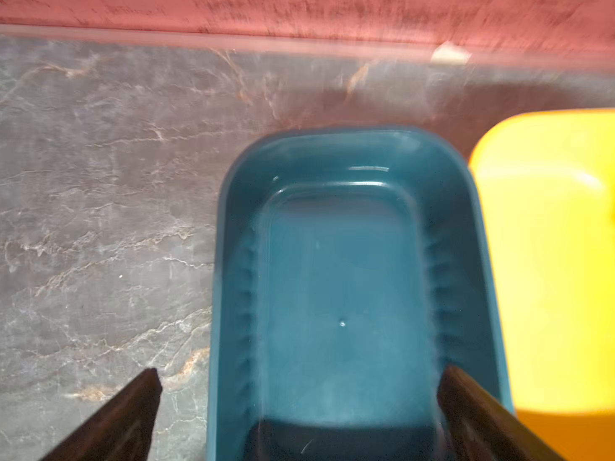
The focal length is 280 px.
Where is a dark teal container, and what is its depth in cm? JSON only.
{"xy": [354, 292], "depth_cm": 22.8}
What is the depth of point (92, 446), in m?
0.065
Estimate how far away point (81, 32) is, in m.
0.299
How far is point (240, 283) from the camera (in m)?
0.203
